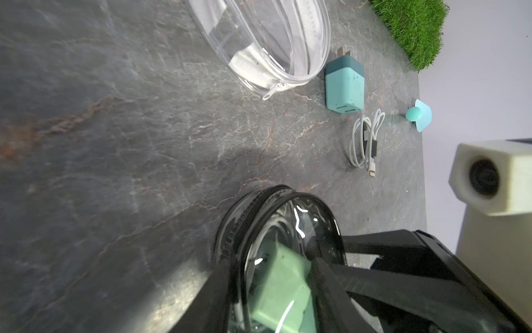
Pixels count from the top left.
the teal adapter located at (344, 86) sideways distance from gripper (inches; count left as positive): -2.9
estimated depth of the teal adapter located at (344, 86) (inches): 7.2
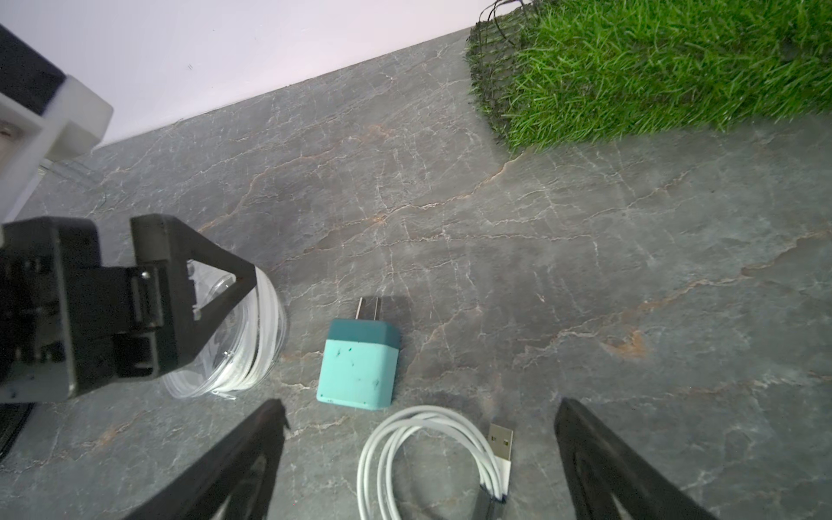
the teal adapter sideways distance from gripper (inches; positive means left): 1.4
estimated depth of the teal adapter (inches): 6.6
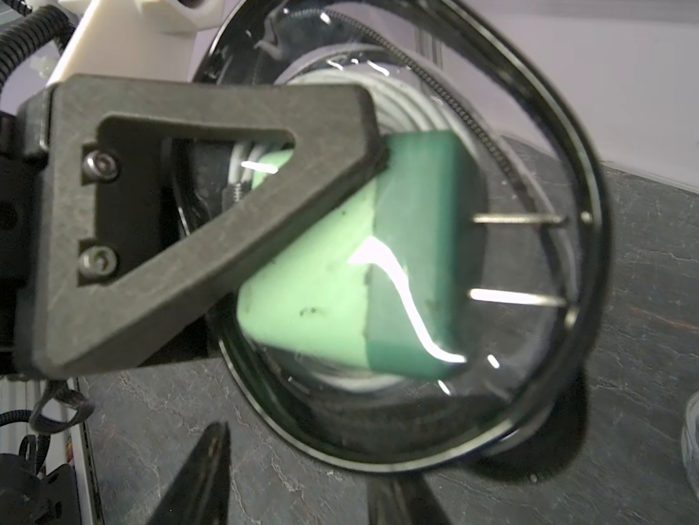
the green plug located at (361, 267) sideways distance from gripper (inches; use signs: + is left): -0.5
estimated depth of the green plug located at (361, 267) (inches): 3.0
